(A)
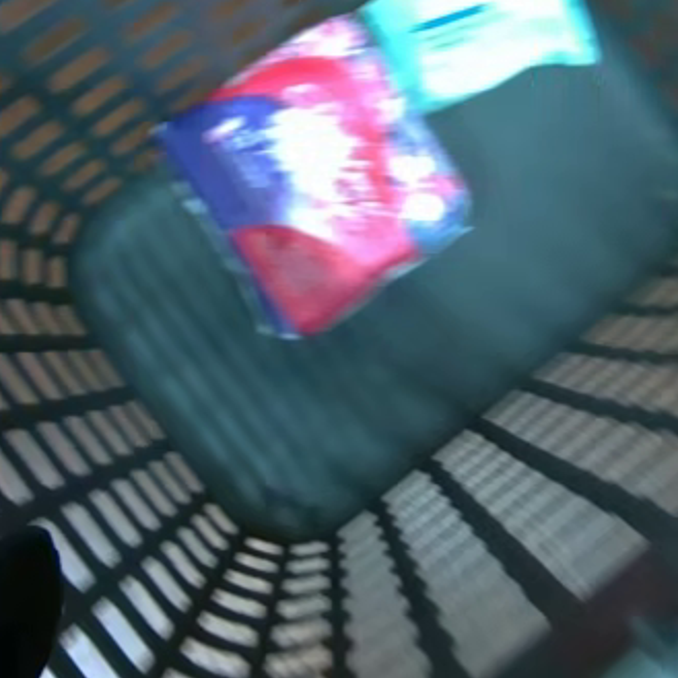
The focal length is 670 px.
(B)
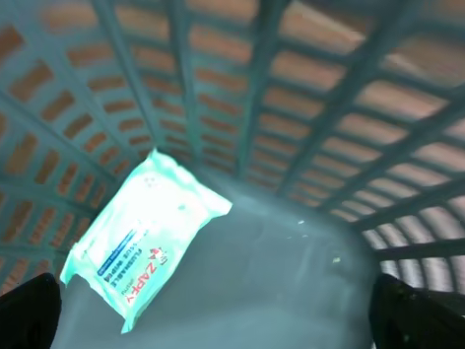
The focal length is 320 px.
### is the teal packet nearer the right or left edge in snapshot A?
Right.

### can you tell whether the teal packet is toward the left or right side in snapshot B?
Left.

